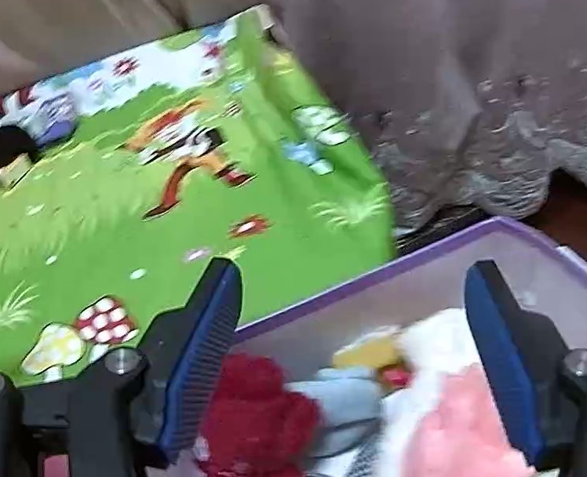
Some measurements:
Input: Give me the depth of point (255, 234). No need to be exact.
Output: ~42 cm
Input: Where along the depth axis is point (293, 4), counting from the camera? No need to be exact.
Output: ~71 cm
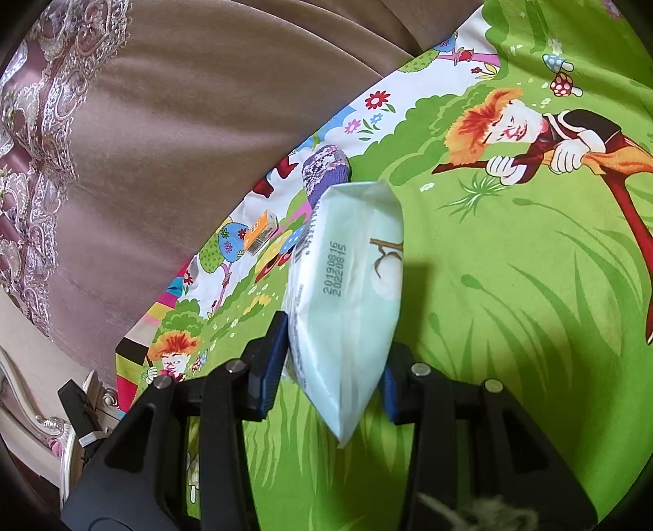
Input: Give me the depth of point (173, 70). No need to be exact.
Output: ~26 cm
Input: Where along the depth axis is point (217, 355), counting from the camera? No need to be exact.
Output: ~30 cm
